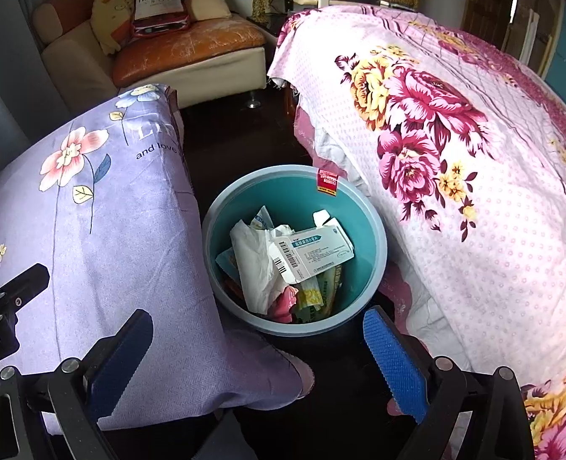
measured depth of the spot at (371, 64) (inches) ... 13.7
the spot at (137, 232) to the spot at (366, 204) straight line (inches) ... 11.4
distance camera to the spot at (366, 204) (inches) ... 13.3
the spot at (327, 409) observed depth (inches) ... 18.5
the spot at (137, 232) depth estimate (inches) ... 10.0
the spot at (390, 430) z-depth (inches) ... 16.9
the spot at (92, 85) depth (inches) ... 26.7
